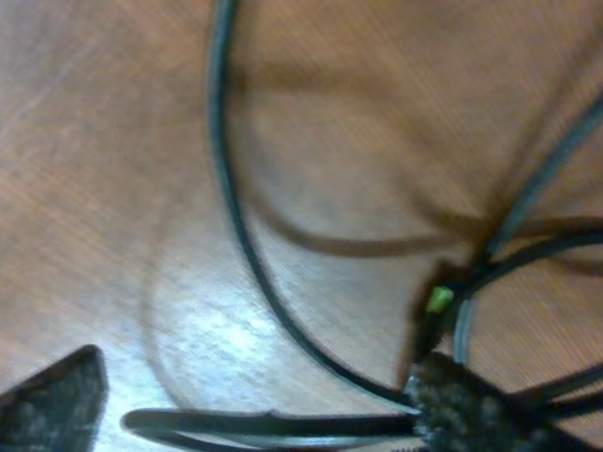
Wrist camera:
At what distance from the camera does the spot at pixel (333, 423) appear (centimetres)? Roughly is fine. It's about 20 centimetres away.
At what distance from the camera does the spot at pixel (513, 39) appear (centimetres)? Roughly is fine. It's about 12 centimetres away.
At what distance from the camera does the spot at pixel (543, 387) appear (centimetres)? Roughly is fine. It's about 21 centimetres away.
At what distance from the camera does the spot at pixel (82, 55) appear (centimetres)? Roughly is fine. It's about 11 centimetres away.
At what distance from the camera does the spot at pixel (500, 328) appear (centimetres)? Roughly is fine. It's about 18 centimetres away.
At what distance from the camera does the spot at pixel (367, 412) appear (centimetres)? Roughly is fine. It's about 20 centimetres away.
